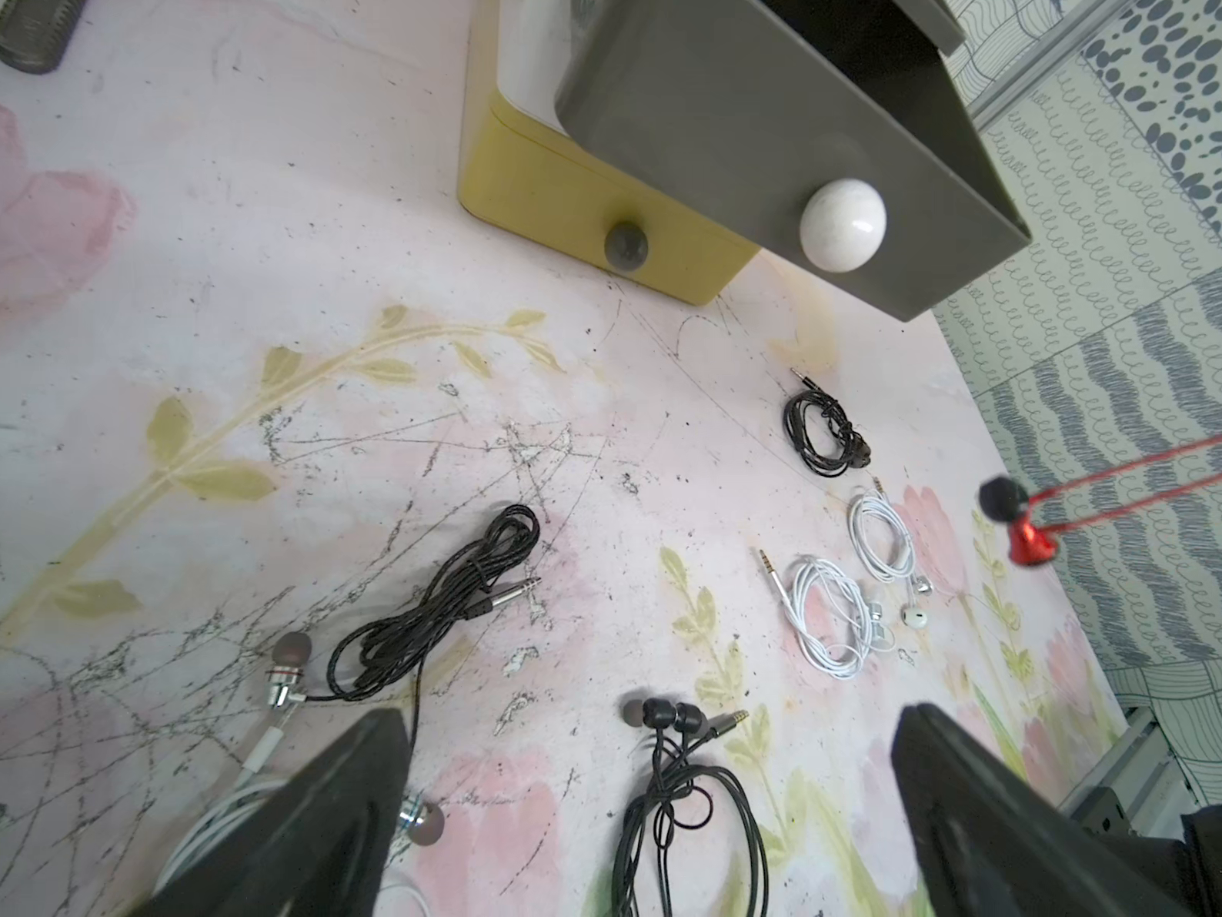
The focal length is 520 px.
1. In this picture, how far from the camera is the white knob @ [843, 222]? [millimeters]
It's roughly 176 mm from the lens.
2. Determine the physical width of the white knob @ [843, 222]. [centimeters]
The white knob @ [843, 222]: about 2.8 cm.
